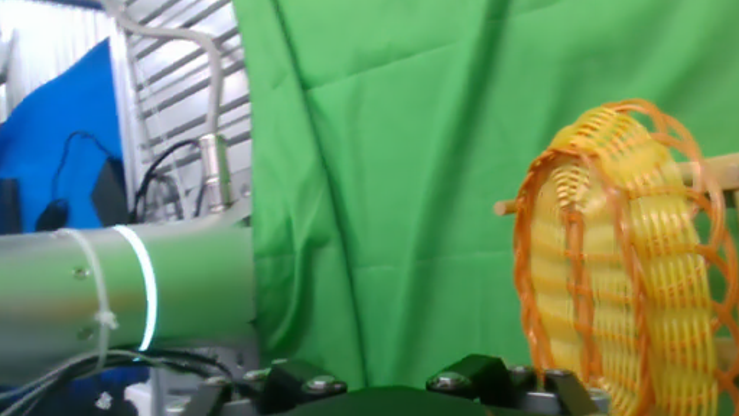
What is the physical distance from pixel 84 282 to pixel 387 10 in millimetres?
346

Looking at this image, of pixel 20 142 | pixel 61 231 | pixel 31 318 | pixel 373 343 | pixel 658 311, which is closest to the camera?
pixel 658 311

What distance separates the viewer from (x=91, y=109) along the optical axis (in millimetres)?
1127

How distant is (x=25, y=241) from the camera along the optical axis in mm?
530

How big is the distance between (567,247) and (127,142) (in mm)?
726

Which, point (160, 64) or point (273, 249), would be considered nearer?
point (273, 249)

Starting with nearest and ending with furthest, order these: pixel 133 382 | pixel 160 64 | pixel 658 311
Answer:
pixel 658 311 < pixel 160 64 < pixel 133 382

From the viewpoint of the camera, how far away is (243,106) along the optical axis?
74.0 centimetres

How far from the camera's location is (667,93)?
429 mm

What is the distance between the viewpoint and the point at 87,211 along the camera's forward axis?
1.155 metres

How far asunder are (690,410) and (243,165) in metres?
0.537

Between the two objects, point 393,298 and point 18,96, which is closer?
point 393,298

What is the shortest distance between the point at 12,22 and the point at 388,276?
3.690 ft

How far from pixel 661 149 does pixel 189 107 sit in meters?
0.623

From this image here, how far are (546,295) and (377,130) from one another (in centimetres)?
26.8

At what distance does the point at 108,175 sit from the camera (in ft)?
3.538

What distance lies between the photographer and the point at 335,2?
24.96 inches

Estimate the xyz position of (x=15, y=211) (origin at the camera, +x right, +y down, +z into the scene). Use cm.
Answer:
(-70.8, 0.6, 134.6)

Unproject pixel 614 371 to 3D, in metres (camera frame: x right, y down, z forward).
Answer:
(0.130, 0.087, 0.345)

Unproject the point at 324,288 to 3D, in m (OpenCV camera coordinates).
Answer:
(-0.044, 0.078, 0.642)

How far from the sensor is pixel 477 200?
1.755ft

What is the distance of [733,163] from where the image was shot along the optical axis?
39.3 centimetres

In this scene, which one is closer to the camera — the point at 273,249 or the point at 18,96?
the point at 273,249
